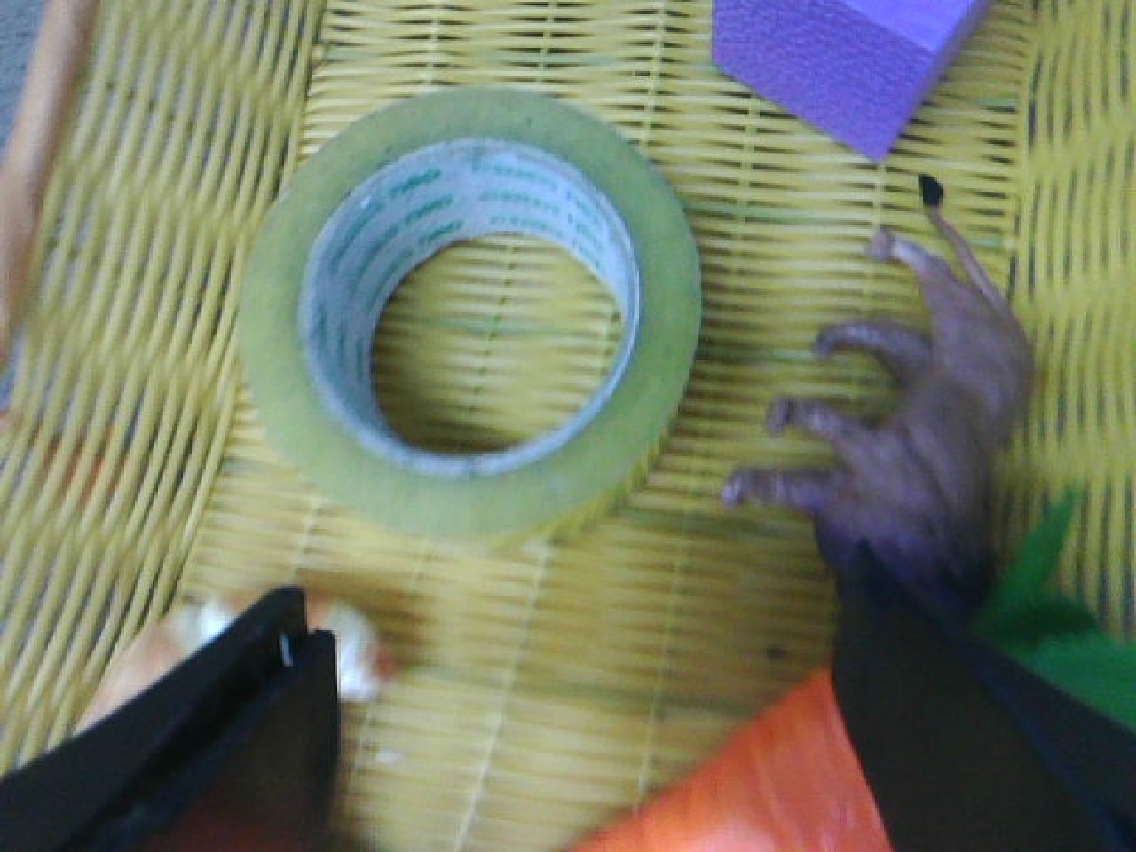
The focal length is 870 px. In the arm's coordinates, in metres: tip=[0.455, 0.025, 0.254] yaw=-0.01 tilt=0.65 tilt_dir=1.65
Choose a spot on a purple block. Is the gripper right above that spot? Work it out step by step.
Purple block: at (845, 54)
Going straight down, the gripper lands at: (613, 656)
Gap right in the image ≈ 0.066 m
Gap up in the image ≈ 0.146 m
Image right, in the arm's axes = (cos(yaw), sin(yaw)) = (cos(-0.01), sin(-0.01)) = (1.000, -0.010)
Image up, in the arm's axes = (-sin(yaw), cos(yaw)) = (0.010, 1.000)
Move = gap right × image right + gap up × image up = 0.066 × (1.000, -0.010) + 0.146 × (0.010, 1.000) = (0.067, 0.145) m
Goal = tip + move = (0.455, 0.025) + (0.067, 0.145) = (0.522, 0.170) m
Distance to move = √(0.067² + 0.145²) = 0.160 m
Lined up (within 0.02 m)? 0.160 ≥ 0.02, so no
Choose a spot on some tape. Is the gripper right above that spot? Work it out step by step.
Tape: at (673, 339)
Going straight down, the gripper lands at: (613, 656)
Gap right in the image ≈ 0.018 m
Gap up in the image ≈ 0.070 m
Image right, in the arm's axes = (cos(yaw), sin(yaw)) = (cos(-0.01), sin(-0.01)) = (1.000, -0.010)
Image up, in the arm's axes = (-sin(yaw), cos(yaw)) = (0.010, 1.000)
Move = gap right × image right + gap up × image up = 0.018 × (1.000, -0.010) + 0.070 × (0.010, 1.000) = (0.019, 0.070) m
Goal = tip + move = (0.455, 0.025) + (0.019, 0.070) = (0.474, 0.095) m
Distance to move = √(0.019² + 0.070²) = 0.073 m
Lined up (within 0.02 m)? 0.073 ≥ 0.02, so no
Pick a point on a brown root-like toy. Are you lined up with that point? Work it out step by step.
Brown root-like toy: at (923, 426)
Going straight down, the gripper lands at: (613, 656)
Gap right in the image ≈ 0.078 m
Gap up in the image ≈ 0.053 m
Image right, in the arm's axes = (cos(yaw), sin(yaw)) = (cos(-0.01), sin(-0.01)) = (1.000, -0.010)
Image up, in the arm's axes = (-sin(yaw), cos(yaw)) = (0.010, 1.000)
Move = gap right × image right + gap up × image up = 0.078 × (1.000, -0.010) + 0.053 × (0.010, 1.000) = (0.079, 0.052) m
Goal = tip + move = (0.455, 0.025) + (0.079, 0.052) = (0.534, 0.077) m
Distance to move = √(0.079² + 0.052²) = 0.095 m
Lined up (within 0.02 m)? 0.095 ≥ 0.02, so no
